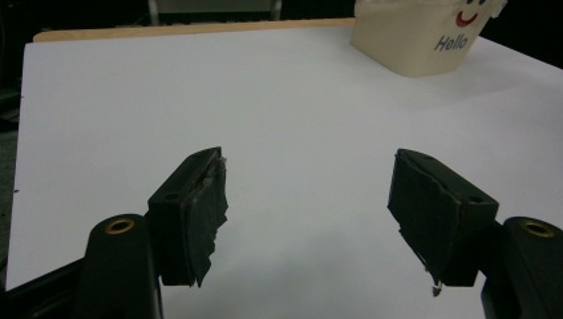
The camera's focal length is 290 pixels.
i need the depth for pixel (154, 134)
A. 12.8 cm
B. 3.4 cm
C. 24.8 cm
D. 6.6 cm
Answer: C. 24.8 cm
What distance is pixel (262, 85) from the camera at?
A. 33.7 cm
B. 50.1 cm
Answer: A. 33.7 cm
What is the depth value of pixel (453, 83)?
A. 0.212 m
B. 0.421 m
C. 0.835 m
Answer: B. 0.421 m
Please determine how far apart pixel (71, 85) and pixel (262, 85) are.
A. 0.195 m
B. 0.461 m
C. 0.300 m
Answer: A. 0.195 m
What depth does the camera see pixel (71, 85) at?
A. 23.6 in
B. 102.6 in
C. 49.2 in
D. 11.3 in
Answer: D. 11.3 in
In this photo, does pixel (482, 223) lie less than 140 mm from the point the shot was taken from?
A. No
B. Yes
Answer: B. Yes
